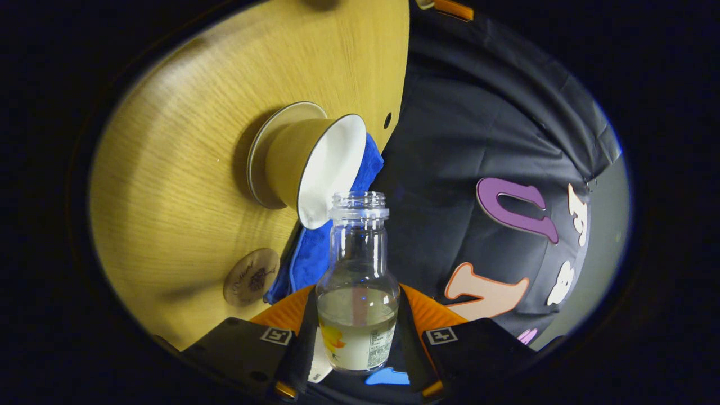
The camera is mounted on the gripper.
The camera depth at point (x=422, y=85) is 0.523 m.
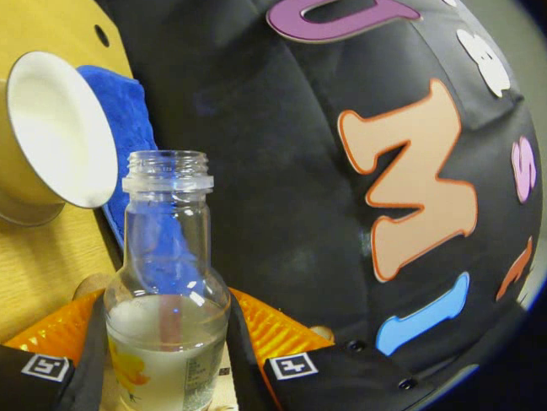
The camera depth at point (x=131, y=117) is 0.304 m.
